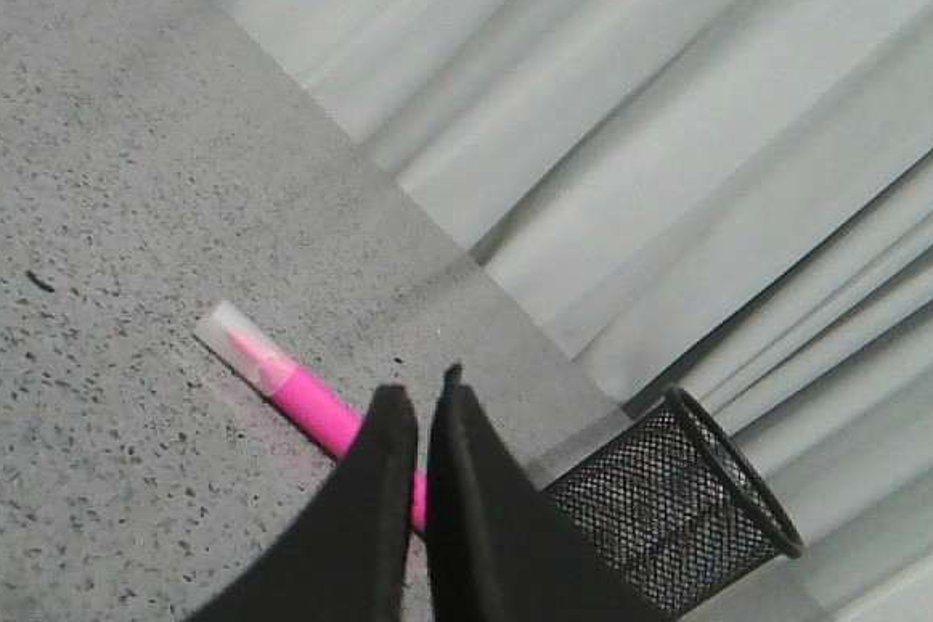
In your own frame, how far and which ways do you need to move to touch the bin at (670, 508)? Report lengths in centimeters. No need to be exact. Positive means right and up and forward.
+11, -16, +18
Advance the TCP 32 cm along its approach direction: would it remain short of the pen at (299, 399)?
No
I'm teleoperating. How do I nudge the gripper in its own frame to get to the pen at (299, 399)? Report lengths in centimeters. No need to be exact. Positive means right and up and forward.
-4, -9, +14
